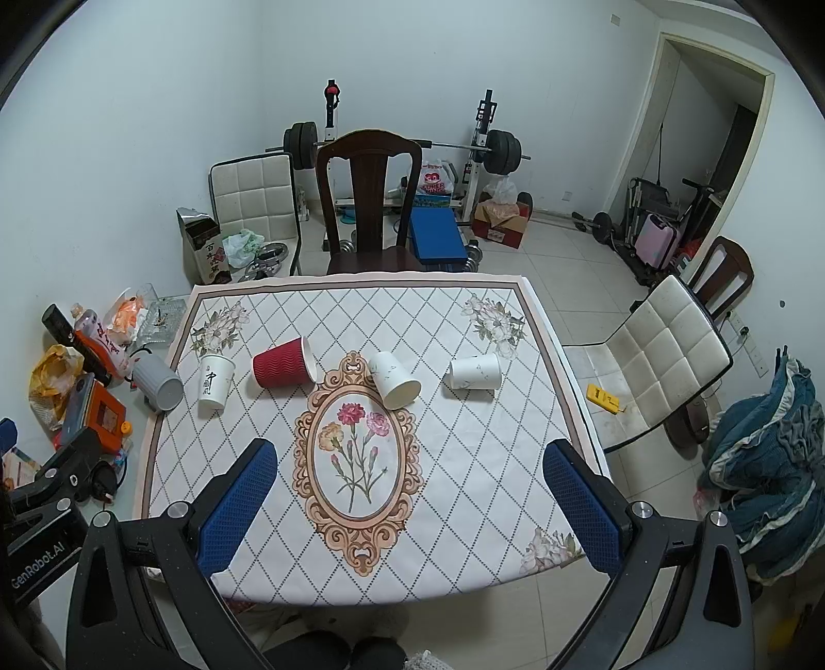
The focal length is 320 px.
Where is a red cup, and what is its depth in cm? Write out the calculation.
Location: (290, 364)
Endpoints: (276, 346), (292, 385)
Apparent size = √((292 − 276)² + (385 − 346)²) = 42 px
Actual size ≈ 7.3 cm
Distance from the camera = focal length × actual size / apparent size = 320 × 7.3 / 42 = 55.6 cm
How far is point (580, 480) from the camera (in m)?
0.085
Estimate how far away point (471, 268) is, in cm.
184.5
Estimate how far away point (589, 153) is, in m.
2.005
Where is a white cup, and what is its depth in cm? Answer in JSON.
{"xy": [396, 387], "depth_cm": 51.0}
